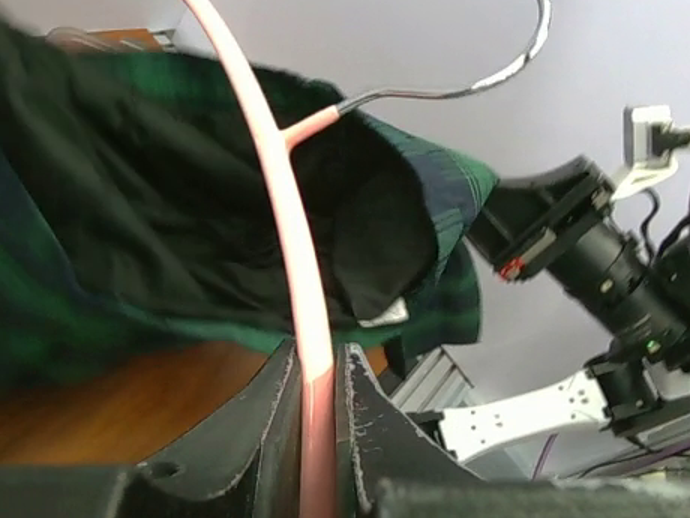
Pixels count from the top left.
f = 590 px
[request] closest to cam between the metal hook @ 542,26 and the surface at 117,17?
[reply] The metal hook @ 542,26, it seems.
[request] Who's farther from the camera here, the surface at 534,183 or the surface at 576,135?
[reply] My answer is the surface at 576,135.
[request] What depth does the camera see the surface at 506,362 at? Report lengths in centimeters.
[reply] Looks like 92.1 cm.
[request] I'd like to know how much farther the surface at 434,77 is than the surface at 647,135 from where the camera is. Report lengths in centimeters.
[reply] Just about 43.9 cm.
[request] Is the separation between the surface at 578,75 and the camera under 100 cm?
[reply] yes
